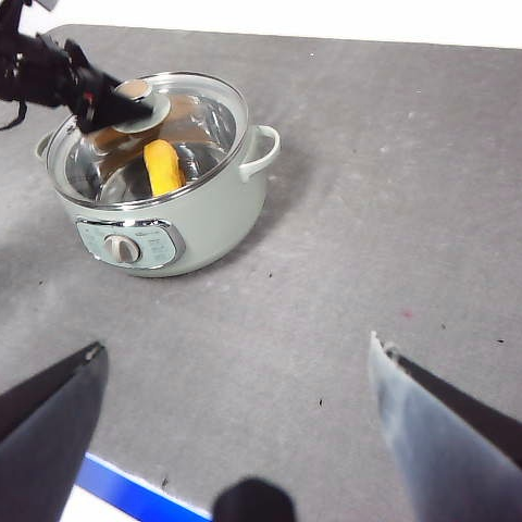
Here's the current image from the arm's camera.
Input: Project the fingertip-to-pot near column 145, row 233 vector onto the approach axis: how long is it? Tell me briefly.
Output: Close to 37.5 centimeters.
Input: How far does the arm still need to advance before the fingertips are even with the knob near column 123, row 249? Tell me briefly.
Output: Approx. 38.0 centimeters.
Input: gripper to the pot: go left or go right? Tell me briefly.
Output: left
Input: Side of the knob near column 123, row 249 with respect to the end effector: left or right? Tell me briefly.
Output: Should be left.
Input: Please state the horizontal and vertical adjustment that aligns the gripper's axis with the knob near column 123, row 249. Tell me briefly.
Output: You'd move 13.0 centimeters to the left and 10.5 centimeters down.
